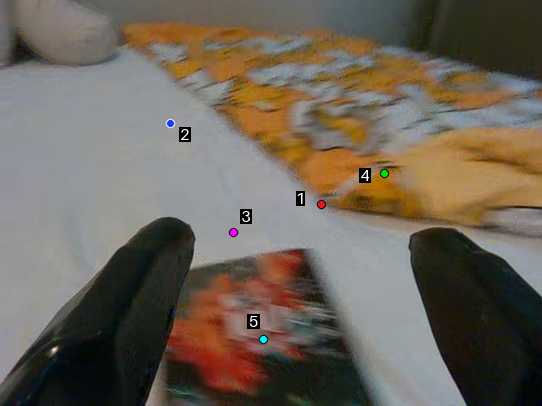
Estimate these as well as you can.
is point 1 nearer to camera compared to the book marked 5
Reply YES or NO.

NO

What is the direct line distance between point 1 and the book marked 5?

0.199 metres

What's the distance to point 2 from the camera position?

0.569 metres

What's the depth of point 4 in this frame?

0.403 metres

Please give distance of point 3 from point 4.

0.188 metres

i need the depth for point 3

0.360 metres

